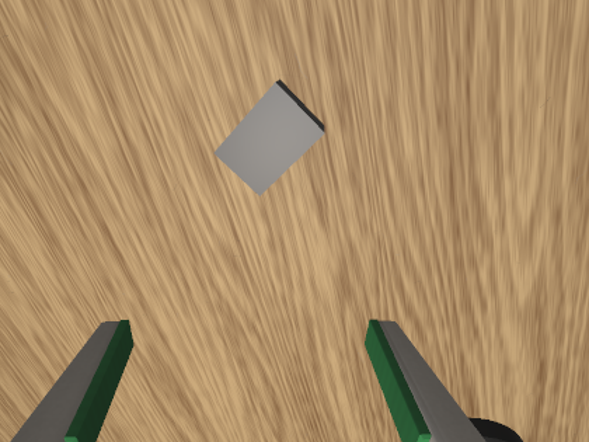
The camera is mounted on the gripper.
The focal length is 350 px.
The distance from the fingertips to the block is 14.4 cm.
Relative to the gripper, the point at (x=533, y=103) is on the right.
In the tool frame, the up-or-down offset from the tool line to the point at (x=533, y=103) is 3.2 cm up.
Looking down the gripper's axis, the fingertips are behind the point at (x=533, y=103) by 13.9 cm.
